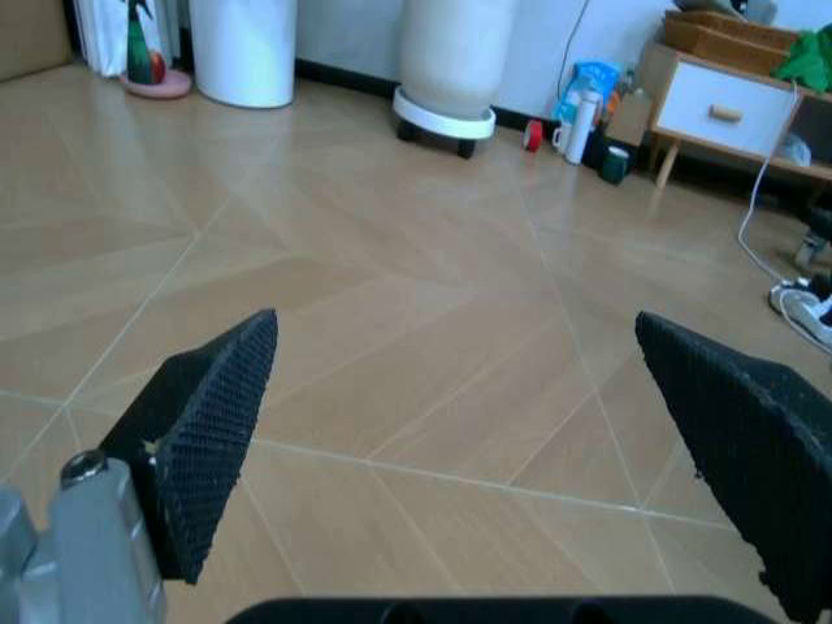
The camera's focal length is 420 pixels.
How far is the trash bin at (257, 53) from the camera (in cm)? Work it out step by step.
Real size ≈ 34.3 cm
Edge pixels: (194, 53), (294, 53)
Apparent size = 294 − 194 = 100 px
Depth = focal length × real size ÷ apparent size = 420 × 34.3 ÷ 100 = 144.1 cm
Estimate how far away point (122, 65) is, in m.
1.436
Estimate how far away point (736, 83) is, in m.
1.598
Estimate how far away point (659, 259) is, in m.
1.274
